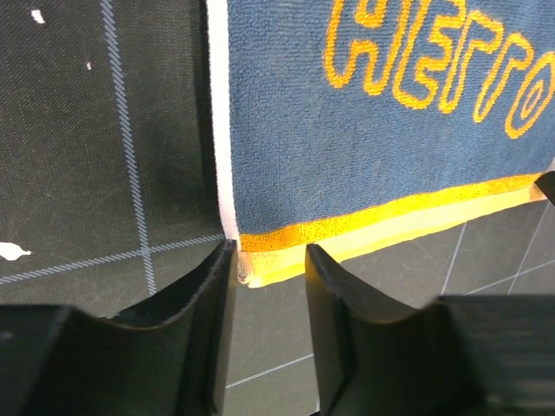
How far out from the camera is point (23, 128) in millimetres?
109

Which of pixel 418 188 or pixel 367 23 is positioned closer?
pixel 367 23

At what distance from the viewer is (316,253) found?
0.126 meters

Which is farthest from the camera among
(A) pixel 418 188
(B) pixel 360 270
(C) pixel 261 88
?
(B) pixel 360 270

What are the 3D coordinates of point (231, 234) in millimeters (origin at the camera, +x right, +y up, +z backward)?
(-20, -11, -150)

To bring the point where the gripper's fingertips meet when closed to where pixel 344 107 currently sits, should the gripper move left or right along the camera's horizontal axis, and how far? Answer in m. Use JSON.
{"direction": "right", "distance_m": 0.032}

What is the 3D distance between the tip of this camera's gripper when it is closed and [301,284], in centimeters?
5.6

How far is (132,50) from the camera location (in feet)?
0.371

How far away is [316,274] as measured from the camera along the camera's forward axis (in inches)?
4.31

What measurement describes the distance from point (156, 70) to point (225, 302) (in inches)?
3.30

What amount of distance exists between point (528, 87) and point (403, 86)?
0.308 ft

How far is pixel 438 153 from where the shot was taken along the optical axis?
0.605 ft

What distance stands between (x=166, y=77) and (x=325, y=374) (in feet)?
0.364

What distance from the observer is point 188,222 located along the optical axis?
0.149 m

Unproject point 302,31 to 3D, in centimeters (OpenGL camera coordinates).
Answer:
(0.9, 6.6, -12.6)

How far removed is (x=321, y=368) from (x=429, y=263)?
6.80 inches

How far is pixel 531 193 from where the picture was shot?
24.9 centimetres

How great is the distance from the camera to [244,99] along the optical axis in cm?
12.7

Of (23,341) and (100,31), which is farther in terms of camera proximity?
(100,31)

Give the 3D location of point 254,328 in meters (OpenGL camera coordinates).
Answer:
(-0.014, -0.068, -0.196)

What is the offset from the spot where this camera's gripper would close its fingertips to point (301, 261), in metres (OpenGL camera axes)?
(0.015, -0.008, -0.025)

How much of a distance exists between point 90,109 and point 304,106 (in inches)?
3.11

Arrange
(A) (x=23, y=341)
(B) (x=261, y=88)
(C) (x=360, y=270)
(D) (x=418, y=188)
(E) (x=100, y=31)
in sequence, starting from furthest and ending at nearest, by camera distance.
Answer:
(C) (x=360, y=270), (D) (x=418, y=188), (B) (x=261, y=88), (E) (x=100, y=31), (A) (x=23, y=341)

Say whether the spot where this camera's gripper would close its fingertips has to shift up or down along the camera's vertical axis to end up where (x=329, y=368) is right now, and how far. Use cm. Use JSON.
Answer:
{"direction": "down", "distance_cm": 2.3}

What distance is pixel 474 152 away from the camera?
19.7 centimetres

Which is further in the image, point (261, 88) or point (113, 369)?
point (261, 88)

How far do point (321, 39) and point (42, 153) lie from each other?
0.356 ft
